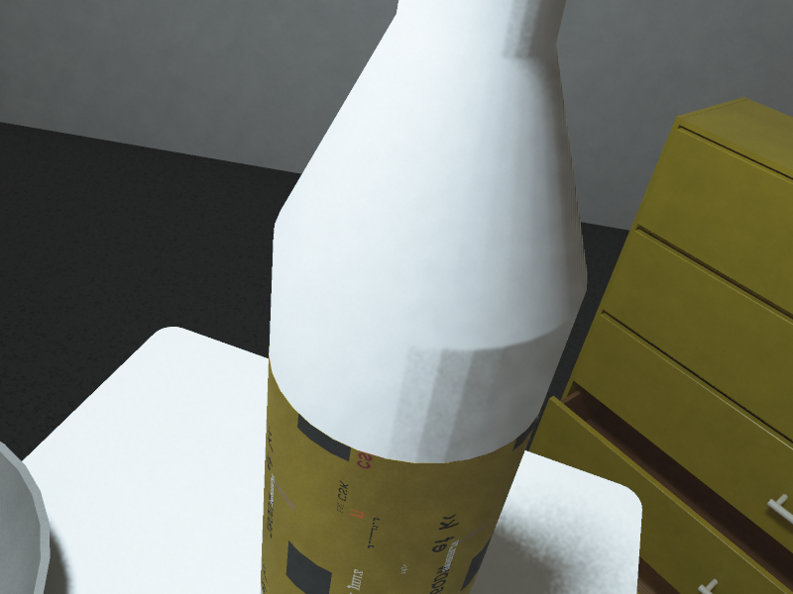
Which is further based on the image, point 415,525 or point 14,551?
point 14,551

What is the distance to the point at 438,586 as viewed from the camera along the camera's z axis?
0.20 metres

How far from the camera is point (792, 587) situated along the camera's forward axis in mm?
1168

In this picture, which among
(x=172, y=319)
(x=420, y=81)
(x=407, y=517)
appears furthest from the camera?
(x=172, y=319)

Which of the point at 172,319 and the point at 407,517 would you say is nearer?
the point at 407,517

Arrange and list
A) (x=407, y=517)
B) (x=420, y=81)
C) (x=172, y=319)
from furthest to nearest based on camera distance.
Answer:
(x=172, y=319)
(x=407, y=517)
(x=420, y=81)

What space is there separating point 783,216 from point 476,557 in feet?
2.78

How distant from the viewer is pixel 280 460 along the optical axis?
18.5 centimetres

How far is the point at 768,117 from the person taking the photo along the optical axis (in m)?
1.02

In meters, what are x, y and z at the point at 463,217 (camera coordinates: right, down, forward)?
(0.013, -0.015, 0.131)

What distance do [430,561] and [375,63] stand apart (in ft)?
0.42

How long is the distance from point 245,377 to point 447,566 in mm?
212

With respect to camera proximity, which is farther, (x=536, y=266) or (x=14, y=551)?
(x=14, y=551)

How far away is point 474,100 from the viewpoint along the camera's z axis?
0.13 m

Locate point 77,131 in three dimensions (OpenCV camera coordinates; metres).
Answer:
(-1.119, -0.583, 2.424)

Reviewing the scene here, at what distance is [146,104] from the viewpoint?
92.06 inches

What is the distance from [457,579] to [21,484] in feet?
0.56

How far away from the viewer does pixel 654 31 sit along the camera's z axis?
204.1 centimetres

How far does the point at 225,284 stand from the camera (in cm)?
188.7

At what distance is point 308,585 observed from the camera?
7.96 inches

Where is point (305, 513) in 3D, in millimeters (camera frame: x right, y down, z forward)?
(-24, 58, 184)

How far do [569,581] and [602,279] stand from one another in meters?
1.95

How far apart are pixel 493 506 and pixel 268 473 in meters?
0.07
